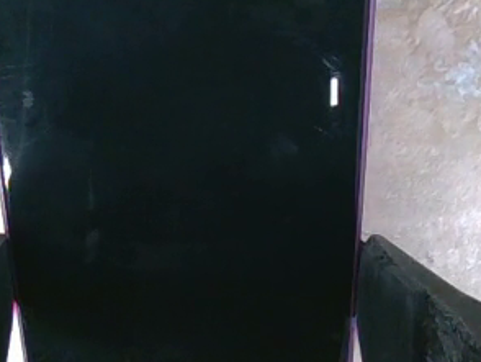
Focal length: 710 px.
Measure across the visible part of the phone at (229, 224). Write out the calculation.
Real size: about 6.9 cm
Edges: (6, 231), (358, 221)
Size in pixels = sqrt((358 - 6)^2 + (231 - 221)^2) = 352 px
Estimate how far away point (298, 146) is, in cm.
13.1
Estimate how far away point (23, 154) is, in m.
0.135
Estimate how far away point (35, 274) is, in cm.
14.4
